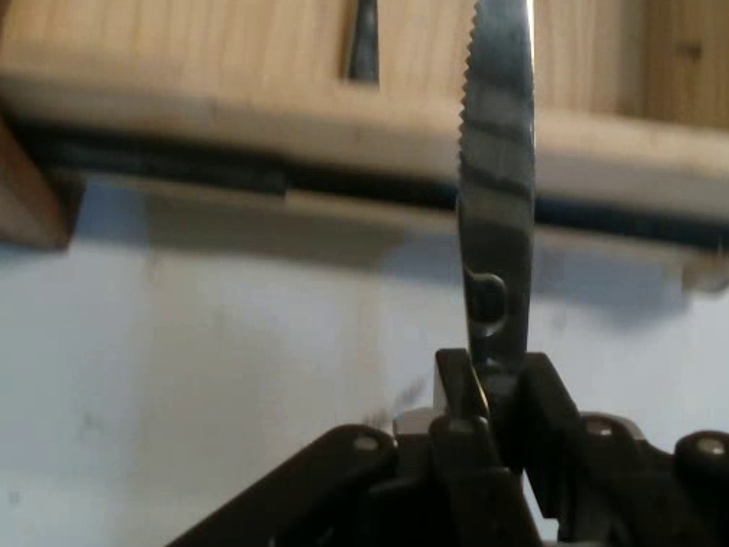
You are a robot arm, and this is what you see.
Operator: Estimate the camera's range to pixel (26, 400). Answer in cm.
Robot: roughly 36.8 cm
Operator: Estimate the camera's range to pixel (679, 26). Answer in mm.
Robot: roughly 402 mm
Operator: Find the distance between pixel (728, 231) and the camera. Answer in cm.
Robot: roughly 34.0 cm
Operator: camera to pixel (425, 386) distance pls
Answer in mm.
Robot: roughly 383 mm
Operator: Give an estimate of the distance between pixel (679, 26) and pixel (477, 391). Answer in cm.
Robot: roughly 29.9 cm
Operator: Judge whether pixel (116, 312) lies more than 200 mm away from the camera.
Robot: yes
